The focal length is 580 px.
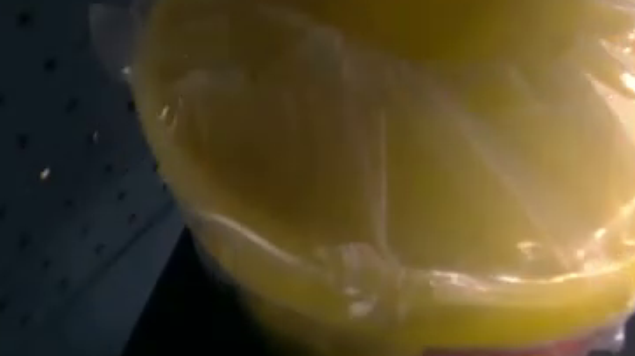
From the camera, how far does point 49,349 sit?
1.012 ft

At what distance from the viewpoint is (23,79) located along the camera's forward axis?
223mm

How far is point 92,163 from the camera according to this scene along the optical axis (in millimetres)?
279

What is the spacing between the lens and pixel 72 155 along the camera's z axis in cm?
26.5

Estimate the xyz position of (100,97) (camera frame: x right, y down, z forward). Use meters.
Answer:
(-0.098, -0.037, 0.261)

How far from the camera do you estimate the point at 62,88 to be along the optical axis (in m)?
0.240

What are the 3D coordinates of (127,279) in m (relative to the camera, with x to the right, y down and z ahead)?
(-0.106, 0.056, 0.330)

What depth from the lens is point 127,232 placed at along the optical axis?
33.1 cm

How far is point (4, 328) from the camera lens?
29.2cm

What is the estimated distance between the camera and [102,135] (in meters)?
0.274

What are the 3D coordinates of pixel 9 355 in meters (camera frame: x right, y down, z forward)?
(-0.157, 0.090, 0.304)

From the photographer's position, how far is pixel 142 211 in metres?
0.332
